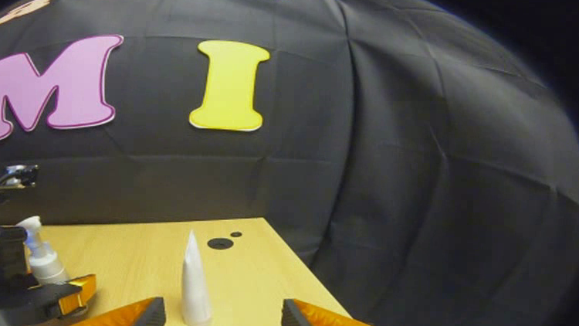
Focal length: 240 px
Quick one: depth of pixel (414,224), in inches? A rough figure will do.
Pixel (414,224) sits about 22 in away.
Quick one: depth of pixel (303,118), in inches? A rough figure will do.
Pixel (303,118) sits about 24 in away.
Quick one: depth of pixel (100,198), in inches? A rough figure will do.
Pixel (100,198) sits about 16 in away.
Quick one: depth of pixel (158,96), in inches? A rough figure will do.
Pixel (158,96) sits about 17 in away.
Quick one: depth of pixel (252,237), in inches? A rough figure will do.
Pixel (252,237) sits about 19 in away.
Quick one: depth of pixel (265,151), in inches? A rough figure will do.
Pixel (265,151) sits about 23 in away.
